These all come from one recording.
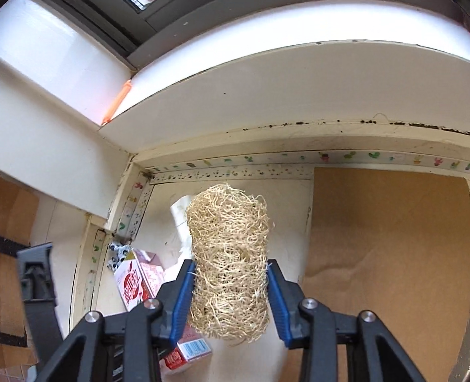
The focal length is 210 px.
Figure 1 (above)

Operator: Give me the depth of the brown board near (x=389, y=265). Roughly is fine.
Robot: 11 centimetres.
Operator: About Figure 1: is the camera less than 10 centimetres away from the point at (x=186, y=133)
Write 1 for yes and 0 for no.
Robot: 0
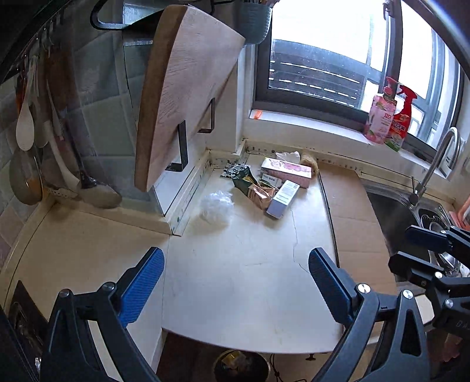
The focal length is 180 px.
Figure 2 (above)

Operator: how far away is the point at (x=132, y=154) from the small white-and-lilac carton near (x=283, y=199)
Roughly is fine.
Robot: 28 centimetres.
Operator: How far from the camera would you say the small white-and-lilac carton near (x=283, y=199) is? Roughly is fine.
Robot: 36 centimetres.
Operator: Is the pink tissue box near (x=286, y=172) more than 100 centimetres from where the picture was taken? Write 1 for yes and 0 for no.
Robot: 0
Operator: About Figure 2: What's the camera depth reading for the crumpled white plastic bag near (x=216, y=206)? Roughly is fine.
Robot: 34 centimetres.
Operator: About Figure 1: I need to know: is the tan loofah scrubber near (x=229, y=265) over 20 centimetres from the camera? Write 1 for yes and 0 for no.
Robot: 0
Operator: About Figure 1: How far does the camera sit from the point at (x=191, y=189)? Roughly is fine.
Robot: 24 centimetres.
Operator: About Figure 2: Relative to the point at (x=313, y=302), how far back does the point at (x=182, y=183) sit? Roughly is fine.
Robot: 14 centimetres.
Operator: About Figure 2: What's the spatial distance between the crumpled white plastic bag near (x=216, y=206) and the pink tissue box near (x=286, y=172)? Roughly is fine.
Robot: 20 centimetres.
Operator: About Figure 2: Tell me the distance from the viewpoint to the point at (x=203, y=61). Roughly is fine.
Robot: 17 centimetres.
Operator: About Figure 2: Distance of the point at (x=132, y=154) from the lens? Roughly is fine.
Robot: 21 centimetres.
